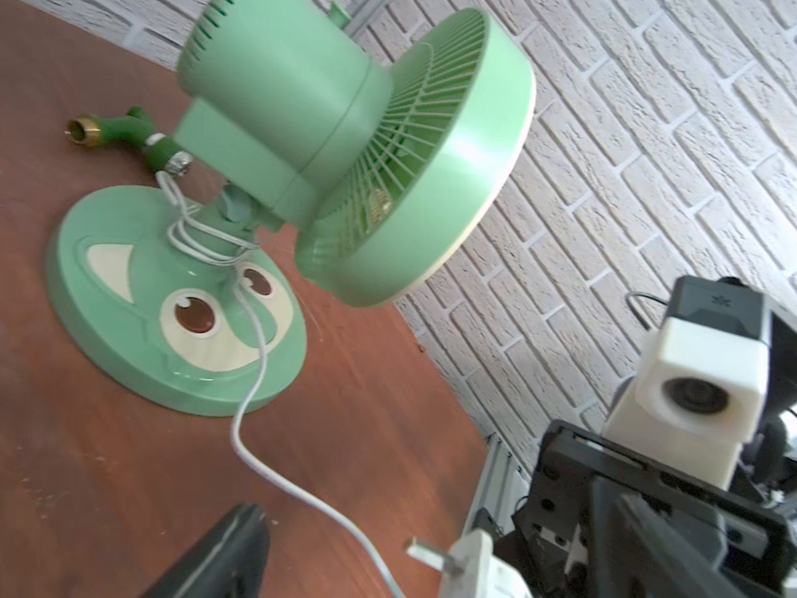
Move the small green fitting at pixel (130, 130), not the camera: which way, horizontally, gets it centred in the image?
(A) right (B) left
A
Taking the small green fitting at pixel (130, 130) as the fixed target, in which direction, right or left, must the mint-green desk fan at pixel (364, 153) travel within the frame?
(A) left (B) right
A
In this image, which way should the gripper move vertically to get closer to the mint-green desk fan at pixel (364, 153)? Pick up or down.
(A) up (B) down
A
